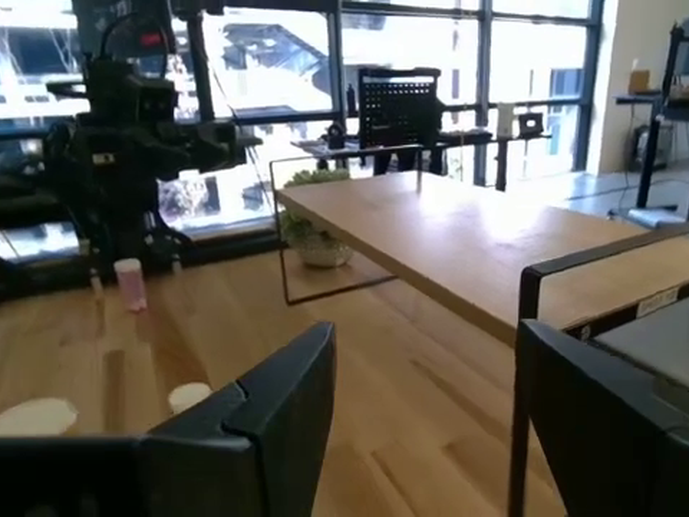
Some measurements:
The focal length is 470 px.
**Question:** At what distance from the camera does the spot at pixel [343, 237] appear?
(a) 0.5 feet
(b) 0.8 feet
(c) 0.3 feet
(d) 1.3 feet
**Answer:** d

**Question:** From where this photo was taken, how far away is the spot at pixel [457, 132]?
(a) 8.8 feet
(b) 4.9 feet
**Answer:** a

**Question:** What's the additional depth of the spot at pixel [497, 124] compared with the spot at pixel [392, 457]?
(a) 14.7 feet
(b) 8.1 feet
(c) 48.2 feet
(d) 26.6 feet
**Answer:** b

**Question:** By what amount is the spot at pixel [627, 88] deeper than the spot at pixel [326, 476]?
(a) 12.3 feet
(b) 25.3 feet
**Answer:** a

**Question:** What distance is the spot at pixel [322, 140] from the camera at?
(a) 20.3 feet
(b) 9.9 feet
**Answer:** b

